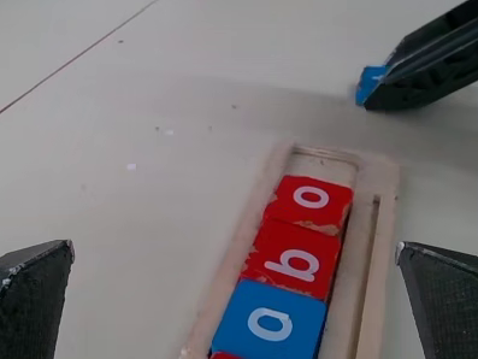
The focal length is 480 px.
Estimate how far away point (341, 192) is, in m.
0.211
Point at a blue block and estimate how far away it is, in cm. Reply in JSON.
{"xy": [271, 327], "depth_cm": 15.9}
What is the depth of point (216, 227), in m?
0.212
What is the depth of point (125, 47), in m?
0.352
